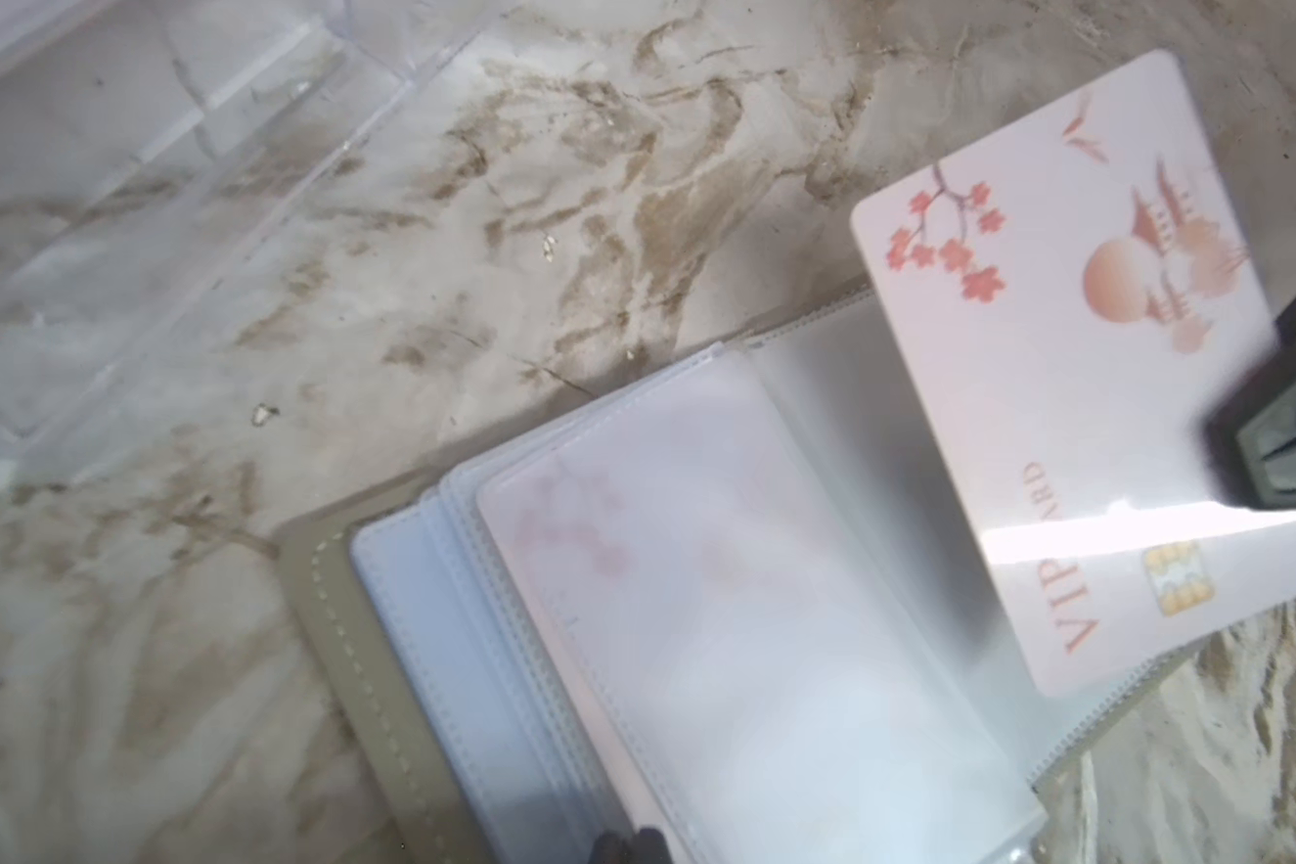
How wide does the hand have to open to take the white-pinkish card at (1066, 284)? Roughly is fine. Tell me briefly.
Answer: Approximately 6 cm.
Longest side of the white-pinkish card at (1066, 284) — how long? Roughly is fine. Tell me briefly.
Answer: Roughly 9 cm at its longest.
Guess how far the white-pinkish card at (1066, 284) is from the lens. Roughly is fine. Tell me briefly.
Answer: Depth: 11 cm.
